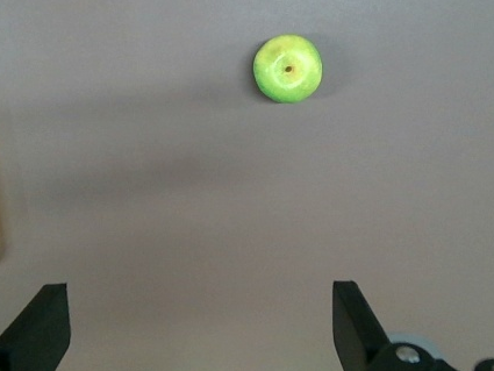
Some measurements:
1. Is the apple seen at (288, 69) to your left, gripper-wise?
No.
2. Based on the wrist camera, what up or down move of the end effector aligns it with the apple seen at (288, 69)?
Estimate: 8.5 centimeters up.
3. what's the forward distance to the apple seen at (288, 69) from the fingertips along the approach axis
Something like 36.5 centimeters.
